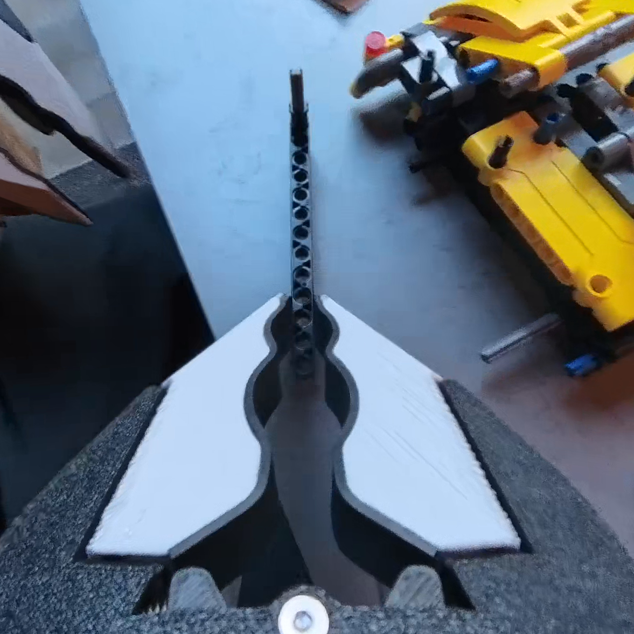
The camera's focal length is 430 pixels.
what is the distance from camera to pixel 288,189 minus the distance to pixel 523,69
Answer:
5 centimeters
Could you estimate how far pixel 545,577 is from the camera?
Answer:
6 centimeters
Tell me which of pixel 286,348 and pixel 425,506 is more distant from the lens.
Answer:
pixel 286,348
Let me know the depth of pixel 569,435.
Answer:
14 centimeters
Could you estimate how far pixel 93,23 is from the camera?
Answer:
22 centimeters
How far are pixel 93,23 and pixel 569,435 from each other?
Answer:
28 centimeters
